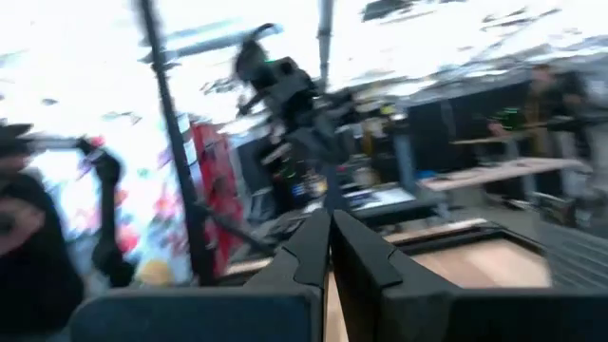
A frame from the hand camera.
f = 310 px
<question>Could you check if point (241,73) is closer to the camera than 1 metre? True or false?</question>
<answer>True.</answer>
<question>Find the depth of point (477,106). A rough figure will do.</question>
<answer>I'd estimate 3.48 metres.</answer>
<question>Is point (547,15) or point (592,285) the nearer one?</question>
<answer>Point (592,285).</answer>
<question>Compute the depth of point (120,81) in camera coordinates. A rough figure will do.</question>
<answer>The depth is 2.59 metres.</answer>
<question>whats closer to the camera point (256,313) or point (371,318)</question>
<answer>I'd say point (256,313).</answer>
